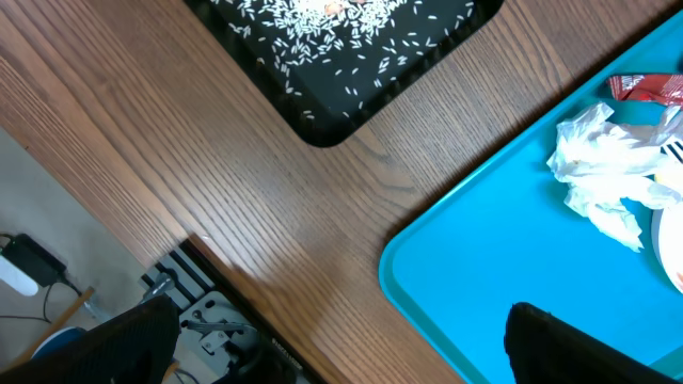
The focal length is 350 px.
For the shortest reach from an image edge to the small red wrapper seen at (657,89), should the arm enter from the right or left edge?
Answer:
Right.
If only the left half of the picture were blacked out, would the small red wrapper seen at (657,89) be mostly blacked out too?
Answer:
No.
